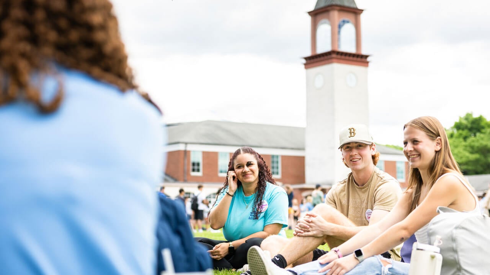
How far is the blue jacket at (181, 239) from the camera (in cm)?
212.7
